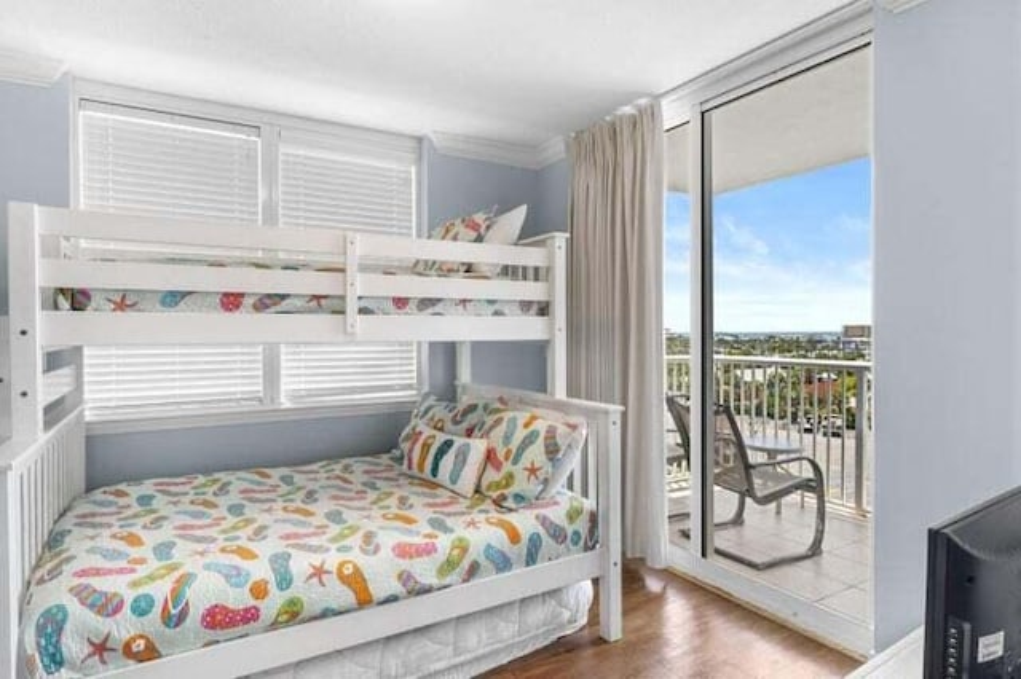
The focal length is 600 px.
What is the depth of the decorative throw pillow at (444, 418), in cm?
281.6
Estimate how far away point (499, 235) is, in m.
2.69
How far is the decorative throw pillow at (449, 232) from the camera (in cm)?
265.6
